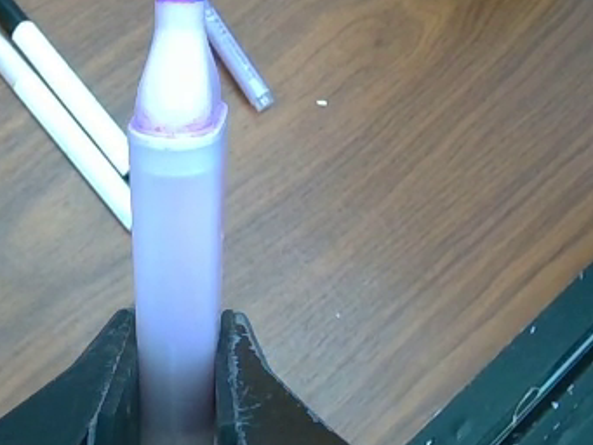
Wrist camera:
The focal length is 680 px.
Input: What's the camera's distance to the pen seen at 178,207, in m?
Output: Roughly 0.10 metres.
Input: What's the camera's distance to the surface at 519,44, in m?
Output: Roughly 0.41 metres.
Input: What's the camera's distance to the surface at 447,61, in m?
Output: Roughly 0.39 metres.
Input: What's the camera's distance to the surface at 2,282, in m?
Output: Roughly 0.29 metres.
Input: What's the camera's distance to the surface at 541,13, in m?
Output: Roughly 0.43 metres.
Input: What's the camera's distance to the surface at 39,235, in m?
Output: Roughly 0.30 metres.
